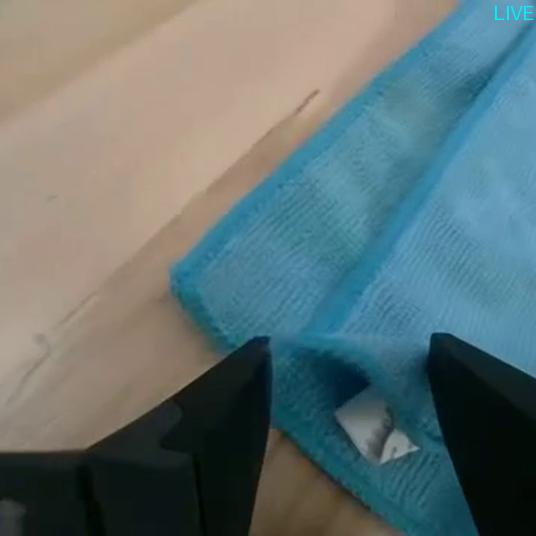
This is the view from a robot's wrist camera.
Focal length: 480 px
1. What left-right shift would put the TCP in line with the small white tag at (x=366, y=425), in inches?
Right 0.2 inches.
